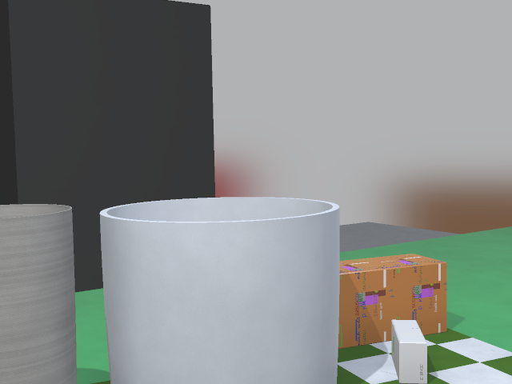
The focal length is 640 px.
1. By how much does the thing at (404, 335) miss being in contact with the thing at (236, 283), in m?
0.045
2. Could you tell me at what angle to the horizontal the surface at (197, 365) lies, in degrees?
88
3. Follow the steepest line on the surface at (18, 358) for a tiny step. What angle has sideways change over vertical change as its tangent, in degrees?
1
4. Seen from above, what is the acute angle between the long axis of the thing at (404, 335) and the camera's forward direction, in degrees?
7
